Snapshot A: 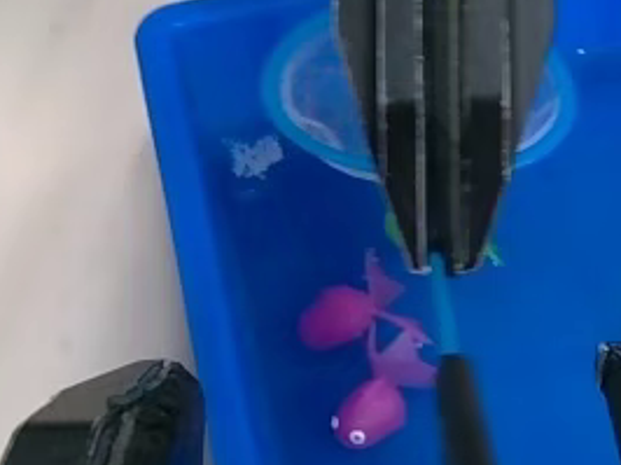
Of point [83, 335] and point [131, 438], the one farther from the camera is point [83, 335].
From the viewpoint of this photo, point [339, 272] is 28.2 centimeters away.
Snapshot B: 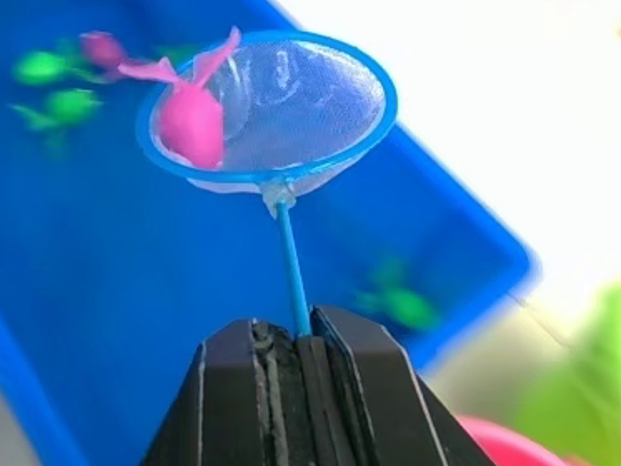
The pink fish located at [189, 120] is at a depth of 19.1 centimeters.
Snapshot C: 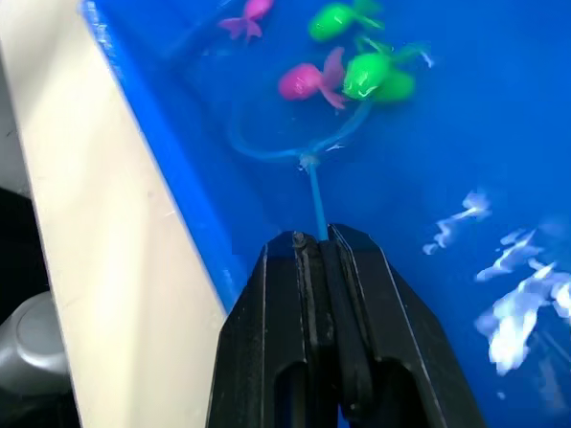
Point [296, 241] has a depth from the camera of 7.8 centimeters.
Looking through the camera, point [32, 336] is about 30.1 centimeters away.
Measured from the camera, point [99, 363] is 20.3 centimeters away.
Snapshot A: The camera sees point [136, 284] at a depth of 30.0 centimeters.
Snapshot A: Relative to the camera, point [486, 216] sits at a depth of 13.2 centimeters.
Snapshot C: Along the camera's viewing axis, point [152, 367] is 19.0 centimeters out.
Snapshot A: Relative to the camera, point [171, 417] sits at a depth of 7.9 centimeters.
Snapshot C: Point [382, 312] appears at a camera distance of 6.1 centimeters.
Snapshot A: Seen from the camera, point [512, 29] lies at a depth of 13.3 centimeters.
